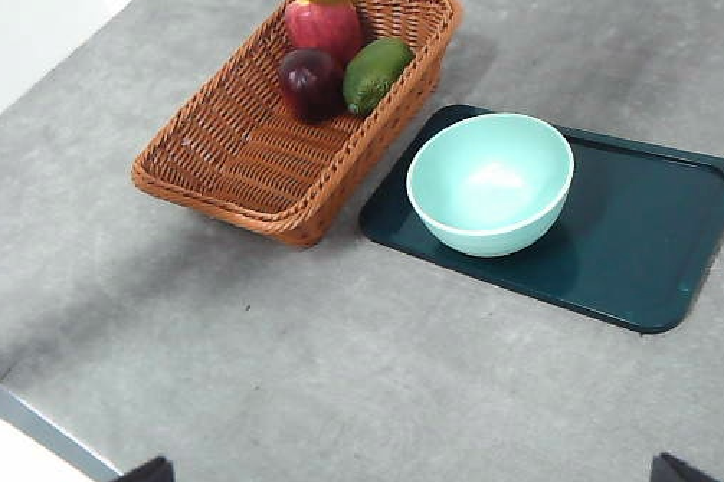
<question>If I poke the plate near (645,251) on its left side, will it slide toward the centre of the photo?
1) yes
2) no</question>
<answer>2</answer>
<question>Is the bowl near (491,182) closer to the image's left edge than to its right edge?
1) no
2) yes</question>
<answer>1</answer>
